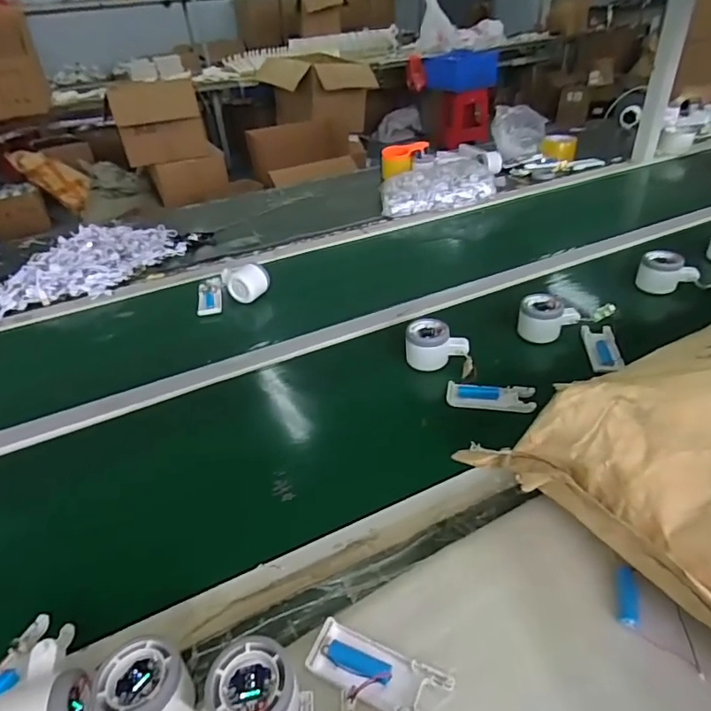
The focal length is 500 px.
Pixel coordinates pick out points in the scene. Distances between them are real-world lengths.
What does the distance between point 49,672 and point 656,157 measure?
1656mm

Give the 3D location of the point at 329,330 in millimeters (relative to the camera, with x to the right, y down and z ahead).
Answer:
(-41, -40, 785)

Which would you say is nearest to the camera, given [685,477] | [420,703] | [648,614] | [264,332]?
[685,477]

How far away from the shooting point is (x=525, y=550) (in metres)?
0.445

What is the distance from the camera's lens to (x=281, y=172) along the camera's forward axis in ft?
9.094

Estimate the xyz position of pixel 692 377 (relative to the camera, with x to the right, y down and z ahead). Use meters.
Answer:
(0.241, 0.016, 0.358)

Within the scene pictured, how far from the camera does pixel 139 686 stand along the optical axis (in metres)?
0.339

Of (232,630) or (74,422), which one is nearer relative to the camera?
(232,630)

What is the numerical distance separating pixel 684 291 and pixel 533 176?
0.655m

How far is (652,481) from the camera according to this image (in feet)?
1.101

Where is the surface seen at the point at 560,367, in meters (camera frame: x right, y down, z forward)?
(0.306, 0.018, 0.747)

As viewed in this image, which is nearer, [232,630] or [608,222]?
[232,630]

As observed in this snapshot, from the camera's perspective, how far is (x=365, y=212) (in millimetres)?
1276

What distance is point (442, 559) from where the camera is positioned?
17.68 inches

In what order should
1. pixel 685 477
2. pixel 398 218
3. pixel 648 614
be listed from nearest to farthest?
pixel 685 477 < pixel 648 614 < pixel 398 218

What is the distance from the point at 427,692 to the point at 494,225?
3.395 feet

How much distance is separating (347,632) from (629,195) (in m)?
1.377

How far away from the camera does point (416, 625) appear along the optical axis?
0.399m

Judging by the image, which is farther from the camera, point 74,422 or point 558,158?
point 558,158

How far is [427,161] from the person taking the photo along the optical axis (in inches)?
53.25

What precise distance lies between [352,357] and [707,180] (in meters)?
1.191

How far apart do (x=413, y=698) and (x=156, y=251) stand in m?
0.951

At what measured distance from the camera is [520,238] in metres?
1.206
